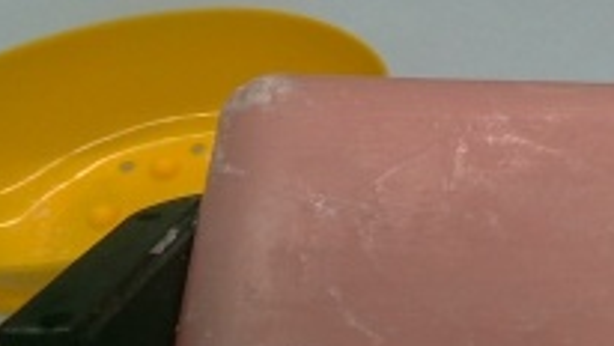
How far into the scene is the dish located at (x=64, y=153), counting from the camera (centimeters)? 19.9cm
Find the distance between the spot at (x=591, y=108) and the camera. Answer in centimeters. 8.1cm
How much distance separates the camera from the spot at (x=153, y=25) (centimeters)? 19.0cm
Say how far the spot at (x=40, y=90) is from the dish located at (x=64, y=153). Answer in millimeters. 19mm
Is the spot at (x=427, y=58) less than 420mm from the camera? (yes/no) yes
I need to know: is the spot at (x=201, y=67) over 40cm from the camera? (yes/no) no
